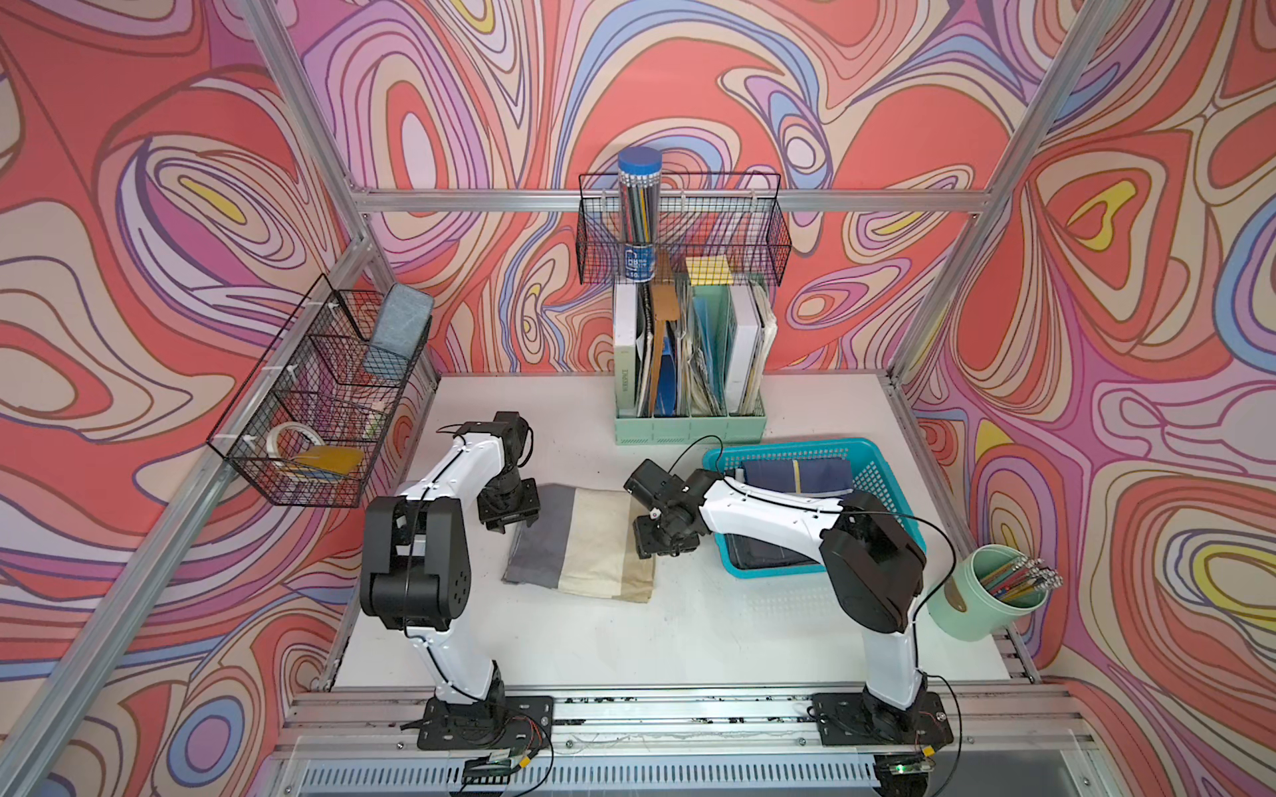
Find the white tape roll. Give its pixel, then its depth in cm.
(272, 452), 66.4 cm
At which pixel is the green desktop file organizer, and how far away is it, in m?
(690, 363), 0.948 m
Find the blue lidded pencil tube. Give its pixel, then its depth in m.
(640, 168), 0.733 m
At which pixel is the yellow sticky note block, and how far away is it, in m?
(702, 269), 0.931 m
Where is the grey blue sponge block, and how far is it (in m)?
(405, 312), 0.822 m
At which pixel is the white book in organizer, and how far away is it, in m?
(747, 322), 0.953 m
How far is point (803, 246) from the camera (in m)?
1.018
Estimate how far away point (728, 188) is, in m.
0.920
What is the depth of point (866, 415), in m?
1.154
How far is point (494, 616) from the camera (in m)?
0.893
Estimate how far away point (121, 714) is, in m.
0.526
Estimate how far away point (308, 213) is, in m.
0.812
